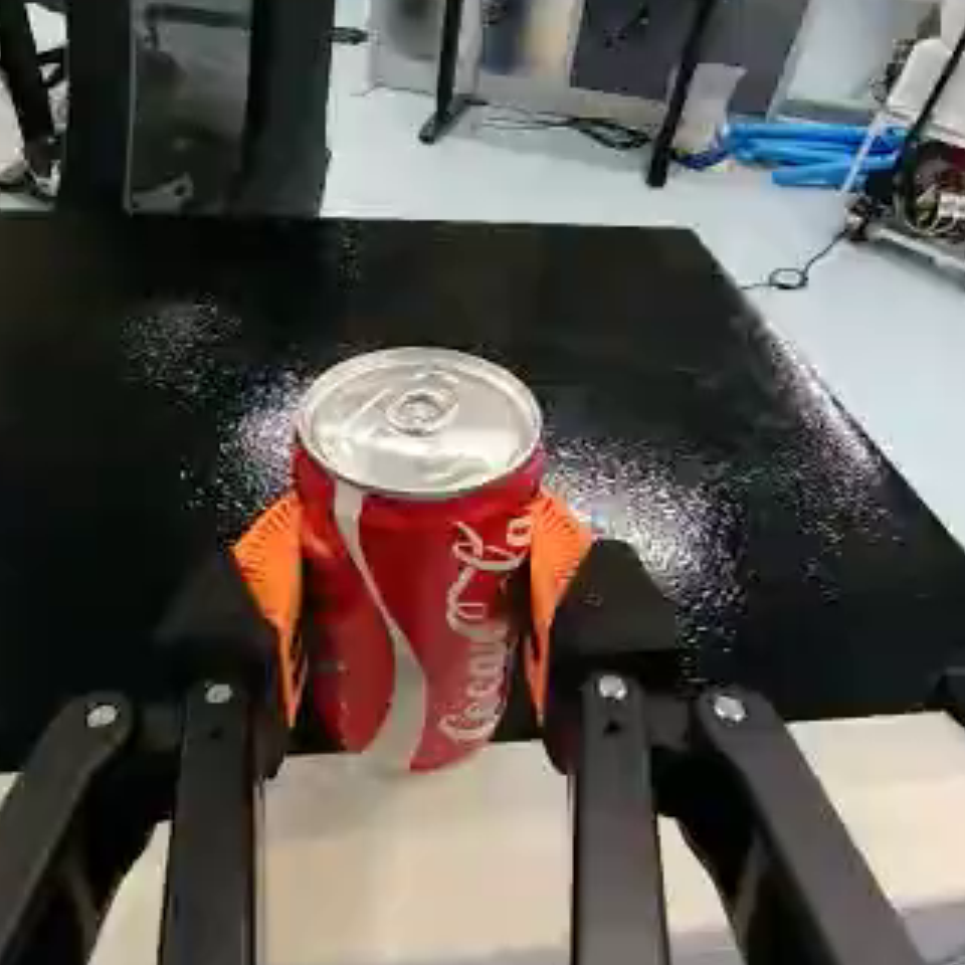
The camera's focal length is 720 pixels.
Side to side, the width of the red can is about 4.8 cm.
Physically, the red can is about 11.1 cm in length.
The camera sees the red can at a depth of 14.6 cm.
